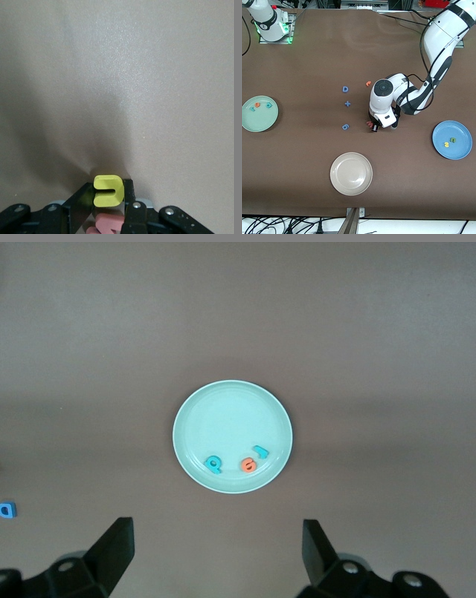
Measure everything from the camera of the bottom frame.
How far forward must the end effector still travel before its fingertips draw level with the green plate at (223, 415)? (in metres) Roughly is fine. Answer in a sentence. For the fingertips to be even with the green plate at (223, 415), the arm must advance 0.33 m.
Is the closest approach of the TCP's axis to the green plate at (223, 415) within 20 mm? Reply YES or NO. NO
